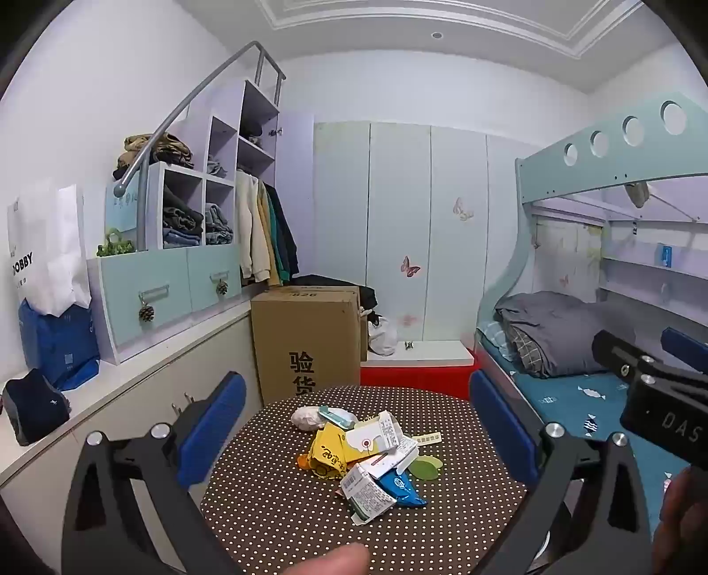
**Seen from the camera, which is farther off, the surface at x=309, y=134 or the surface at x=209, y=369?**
the surface at x=309, y=134

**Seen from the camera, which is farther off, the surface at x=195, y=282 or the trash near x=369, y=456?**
the surface at x=195, y=282

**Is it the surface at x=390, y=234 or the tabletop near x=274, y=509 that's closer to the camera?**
the tabletop near x=274, y=509

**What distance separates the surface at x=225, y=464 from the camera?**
35.9 centimeters

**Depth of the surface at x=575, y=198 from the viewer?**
113.1 centimeters

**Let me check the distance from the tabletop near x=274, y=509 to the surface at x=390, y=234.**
159.8 centimeters

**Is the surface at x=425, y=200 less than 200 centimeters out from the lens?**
yes

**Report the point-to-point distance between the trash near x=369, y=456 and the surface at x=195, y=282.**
84.7 centimeters

